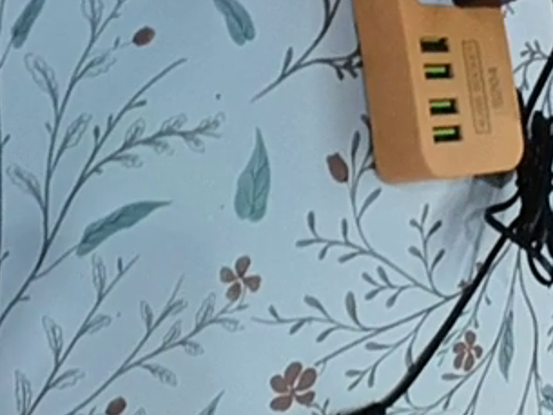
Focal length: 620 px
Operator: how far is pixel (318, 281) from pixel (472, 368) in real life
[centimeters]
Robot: Straight line: 8.3cm.
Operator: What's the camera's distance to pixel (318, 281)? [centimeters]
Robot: Roughly 22.5cm.
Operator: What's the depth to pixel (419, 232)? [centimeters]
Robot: Close to 23.9cm.
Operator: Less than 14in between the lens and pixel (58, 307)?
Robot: yes
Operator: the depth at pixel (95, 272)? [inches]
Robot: Somewhere near 7.8in.
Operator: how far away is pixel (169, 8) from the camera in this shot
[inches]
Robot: Roughly 8.2in from the viewpoint.
